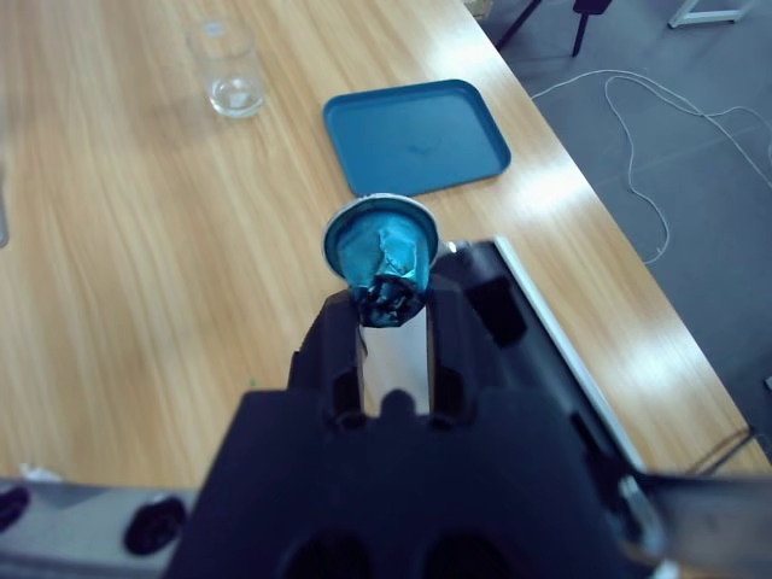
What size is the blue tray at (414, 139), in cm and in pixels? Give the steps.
Actual span ≈ 23.5 cm
Edges: (337, 150), (497, 128)
Span in the image = √((497 - 337)² + (150 - 128)²) = 162 px
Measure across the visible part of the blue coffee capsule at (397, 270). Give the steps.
Actual span ≈ 4.3 cm
Edges: (358, 200), (419, 309)
Span in the image = √((419 - 358)² + (309 - 200)²) = 125 px
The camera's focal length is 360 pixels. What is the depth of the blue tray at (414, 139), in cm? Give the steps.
Distance = focal length × actual span / span in the image = 360 × 23.5 / 162 = 52.2 cm
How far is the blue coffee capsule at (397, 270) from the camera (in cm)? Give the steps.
Distance = focal length × actual span / span in the image = 360 × 4.3 / 125 = 12.4 cm
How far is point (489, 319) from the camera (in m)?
0.190
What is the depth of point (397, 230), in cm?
11.8
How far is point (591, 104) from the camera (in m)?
1.735
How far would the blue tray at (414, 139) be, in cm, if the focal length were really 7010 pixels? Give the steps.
Distance = focal length × actual span / span in the image = 7010 × 23.5 / 162 = 1016.9 cm
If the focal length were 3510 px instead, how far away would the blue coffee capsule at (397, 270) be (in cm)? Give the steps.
Distance = focal length × actual span / span in the image = 3510 × 4.3 / 125 = 120.7 cm
